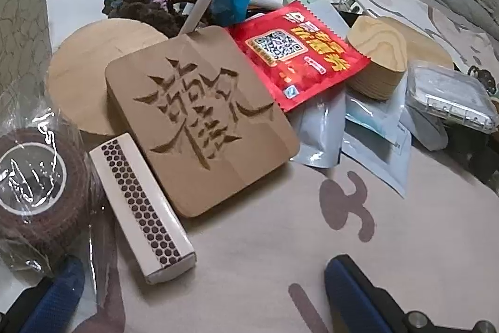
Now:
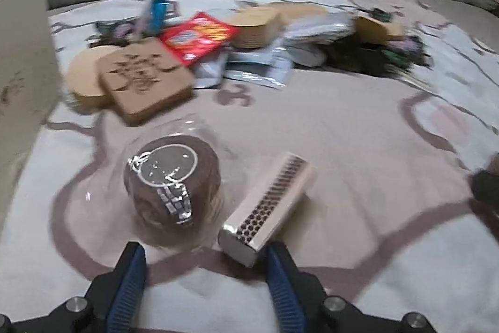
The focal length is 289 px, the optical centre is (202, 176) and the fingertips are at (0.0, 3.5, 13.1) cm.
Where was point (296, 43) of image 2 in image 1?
[428, 114]
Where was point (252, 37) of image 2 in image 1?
[382, 85]
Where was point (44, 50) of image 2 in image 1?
out of view
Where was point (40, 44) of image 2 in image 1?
out of view
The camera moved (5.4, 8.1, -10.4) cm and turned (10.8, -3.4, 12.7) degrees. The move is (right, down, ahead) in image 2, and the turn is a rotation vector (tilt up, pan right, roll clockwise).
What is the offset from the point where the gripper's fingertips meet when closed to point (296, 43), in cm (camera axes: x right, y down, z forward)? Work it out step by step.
Same point in image 1: (428, 114)
Lens distortion: too large to triangulate
Depth ≈ 24.6 cm
Right of the camera ≈ 9.0 cm
Down from the camera ≈ -12.8 cm
From the fingertips = (right, down, depth) − fingertips = (9.0, -12.8, 24.6) − (0.0, 3.5, 13.1) = (9.0, -16.3, 11.5) cm
Between the fingers? no
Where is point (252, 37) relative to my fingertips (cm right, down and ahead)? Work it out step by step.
Same point in image 1: (382, 85)
Lens distortion: too large to triangulate
Depth ≈ 24.7 cm
Right of the camera ≈ 4.7 cm
Down from the camera ≈ -13.1 cm
From the fingertips = (right, down, depth) − fingertips = (4.7, -13.1, 24.7) − (0.0, 3.5, 13.1) = (4.7, -16.6, 11.6) cm
Between the fingers? no
